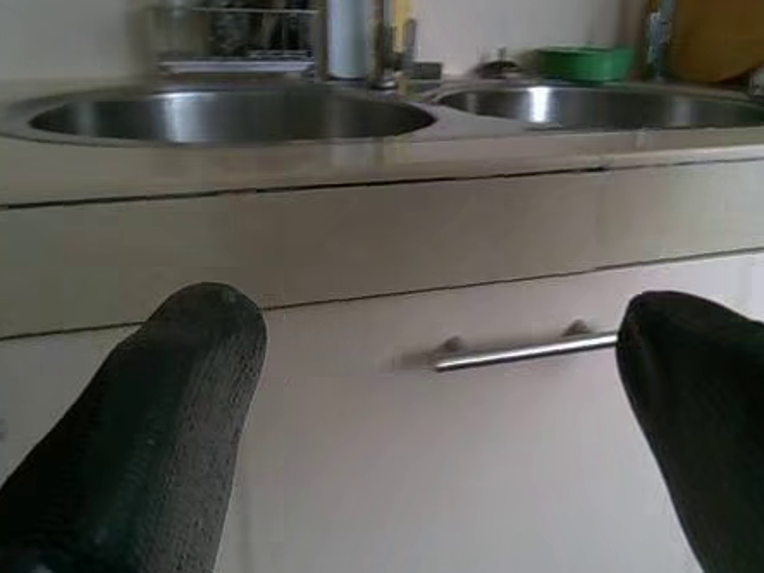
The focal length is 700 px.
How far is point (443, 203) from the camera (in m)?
0.419
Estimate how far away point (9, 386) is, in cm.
37.6
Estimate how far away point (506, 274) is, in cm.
45.1
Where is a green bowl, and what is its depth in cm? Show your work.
Pixel: (597, 66)
Edge pixels: (541, 64), (630, 64)
Size in the image = 630 - 541 = 89 px
True size ~ 12.2 cm
Distance = focal length * true size / size in the image = 700 * 12.2 / 89 = 96.0 cm
